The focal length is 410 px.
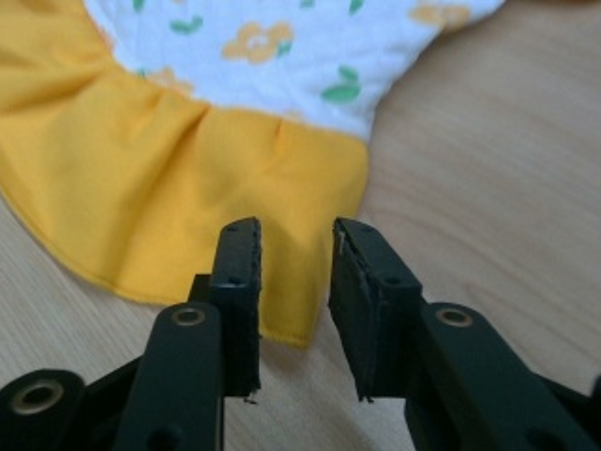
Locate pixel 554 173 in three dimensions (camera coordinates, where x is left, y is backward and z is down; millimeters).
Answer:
(-90, -155, -18)

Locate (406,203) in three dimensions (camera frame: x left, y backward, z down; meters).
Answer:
(-0.037, -0.148, -0.008)

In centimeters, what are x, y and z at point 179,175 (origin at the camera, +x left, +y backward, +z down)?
(4.3, -14.2, -1.8)

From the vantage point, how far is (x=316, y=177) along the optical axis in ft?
0.427

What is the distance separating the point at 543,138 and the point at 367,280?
0.123 m

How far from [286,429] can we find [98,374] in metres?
0.057

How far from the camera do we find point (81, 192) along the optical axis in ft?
0.431

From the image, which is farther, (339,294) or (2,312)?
(2,312)

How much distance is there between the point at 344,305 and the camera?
0.302 feet

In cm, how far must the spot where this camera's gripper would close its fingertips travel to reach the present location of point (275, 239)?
0.8

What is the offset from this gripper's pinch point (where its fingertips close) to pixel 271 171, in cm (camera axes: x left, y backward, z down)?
(0.7, -2.1, -2.4)

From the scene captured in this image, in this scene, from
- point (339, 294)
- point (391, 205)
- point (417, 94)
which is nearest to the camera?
point (339, 294)

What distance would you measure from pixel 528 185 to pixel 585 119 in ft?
0.135

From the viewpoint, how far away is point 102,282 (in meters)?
0.129

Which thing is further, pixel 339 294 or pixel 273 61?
pixel 273 61

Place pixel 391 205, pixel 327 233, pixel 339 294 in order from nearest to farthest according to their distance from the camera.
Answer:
pixel 339 294 < pixel 327 233 < pixel 391 205

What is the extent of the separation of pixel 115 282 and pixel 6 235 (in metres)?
0.049

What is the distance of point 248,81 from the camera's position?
6.37 inches

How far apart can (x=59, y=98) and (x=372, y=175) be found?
0.434 feet

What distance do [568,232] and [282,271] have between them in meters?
0.099

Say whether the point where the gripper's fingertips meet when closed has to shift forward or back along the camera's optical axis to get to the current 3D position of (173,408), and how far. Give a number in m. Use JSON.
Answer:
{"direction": "back", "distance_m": 0.064}

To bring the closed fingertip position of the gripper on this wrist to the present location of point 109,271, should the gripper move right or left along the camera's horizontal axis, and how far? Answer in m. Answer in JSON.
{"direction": "left", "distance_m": 0.061}

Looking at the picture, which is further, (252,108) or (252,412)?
(252,108)

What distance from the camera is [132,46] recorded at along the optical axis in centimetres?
17.1

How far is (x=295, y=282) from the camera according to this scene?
0.110m

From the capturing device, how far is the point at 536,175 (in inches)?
6.06

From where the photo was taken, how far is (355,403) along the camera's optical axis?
0.382 ft
